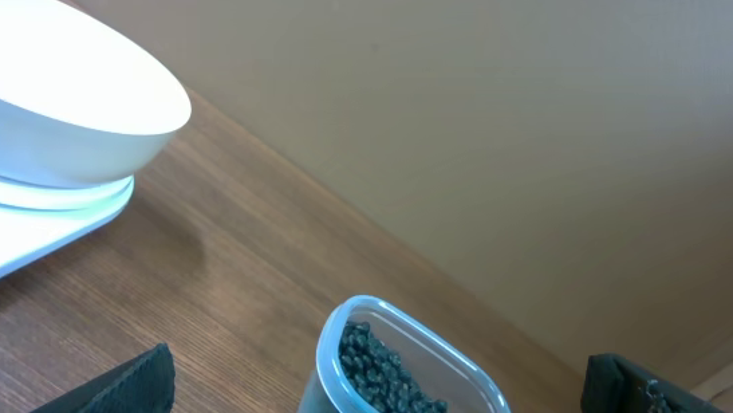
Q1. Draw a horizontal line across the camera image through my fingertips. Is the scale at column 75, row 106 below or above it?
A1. Above.

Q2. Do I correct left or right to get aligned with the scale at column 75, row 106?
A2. Left!

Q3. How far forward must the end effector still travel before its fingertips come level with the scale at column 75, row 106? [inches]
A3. 10.6 inches.

